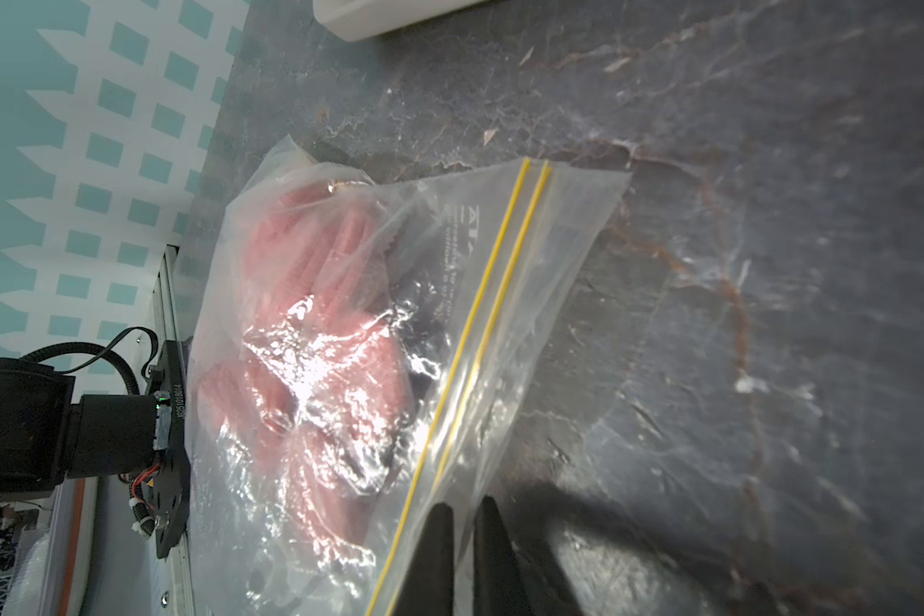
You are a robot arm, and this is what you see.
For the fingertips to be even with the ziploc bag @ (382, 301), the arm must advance 0.053m.
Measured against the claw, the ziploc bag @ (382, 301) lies left.
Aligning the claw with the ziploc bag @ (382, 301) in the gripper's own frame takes 0.026m left and 0.035m up.
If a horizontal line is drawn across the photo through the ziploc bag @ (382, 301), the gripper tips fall below it.
